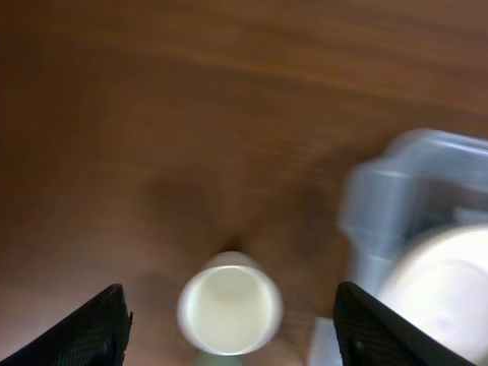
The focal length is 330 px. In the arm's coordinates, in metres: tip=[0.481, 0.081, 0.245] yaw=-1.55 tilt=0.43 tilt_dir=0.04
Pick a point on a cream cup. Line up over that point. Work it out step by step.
Cream cup: pixel (229, 311)
Spot straight below the gripper: (237, 208)
Gap right in the picture ≈ -0.007 m
Gap up in the picture ≈ -0.084 m
Picture right, in the arm's axes = (cos(yaw), sin(yaw)) = (cos(-1.55), sin(-1.55)) = (0.021, -1.000)
Picture up, in the arm's axes = (-sin(yaw), cos(yaw)) = (1.000, 0.021)
Move = gap right × picture right + gap up × picture up = -0.007 × (0.021, -1.000) + (-0.084) × (1.000, 0.021) = (-0.084, 0.005) m
Goal = tip + move = (0.481, 0.081) + (-0.084, 0.005) = (0.397, 0.086) m
Distance to move = √((-0.084)² + 0.005²) = 0.084 m
Already lined up (within 0.02 m)? 0.084 ≥ 0.02, so no
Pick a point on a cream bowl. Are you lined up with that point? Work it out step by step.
Cream bowl: pixel (478, 280)
Spot straight below the gripper: (237, 208)
Gap right in the picture ≈ 0.238 m
Gap up in the picture ≈ -0.066 m
Picture right, in the arm's axes = (cos(yaw), sin(yaw)) = (cos(-1.55), sin(-1.55)) = (0.021, -1.000)
Picture up, in the arm's axes = (-sin(yaw), cos(yaw)) = (1.000, 0.021)
Move = gap right × picture right + gap up × picture up = 0.238 × (0.021, -1.000) + (-0.066) × (1.000, 0.021) = (-0.061, -0.239) m
Goal = tip + move = (0.481, 0.081) + (-0.061, -0.239) = (0.420, -0.158) m
Distance to move = √((-0.061)² + (-0.239)²) = 0.247 m
Lined up (within 0.02 m)? 0.247 ≥ 0.02, so no
